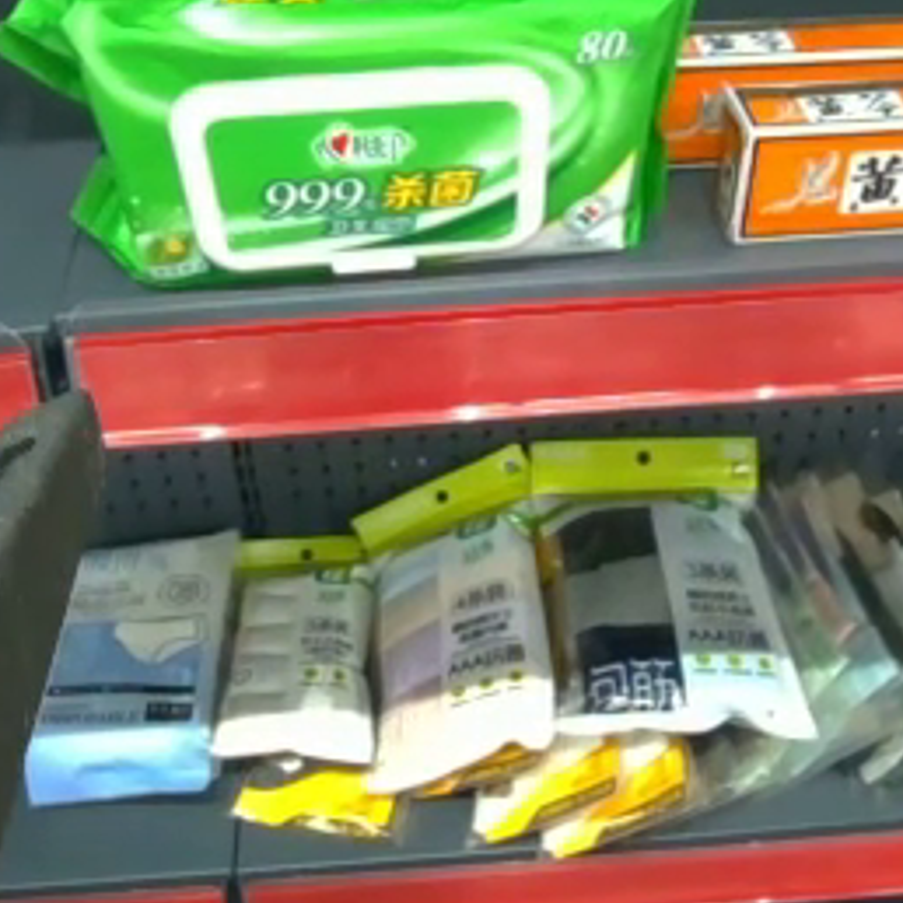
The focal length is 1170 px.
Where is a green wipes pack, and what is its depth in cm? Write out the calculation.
Position in the image: (369, 92)
Endpoints: (98, 128), (669, 69)
Span in the image = sqrt((669 - 98)**2 + (128 - 69)**2) = 574 px
Physical span ~ 17.4 cm
Depth = focal length * physical span / span in the image = 1170 * 17.4 / 574 = 35.5 cm
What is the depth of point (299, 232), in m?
0.378
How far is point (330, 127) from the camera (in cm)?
34.8
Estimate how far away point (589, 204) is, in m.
0.392
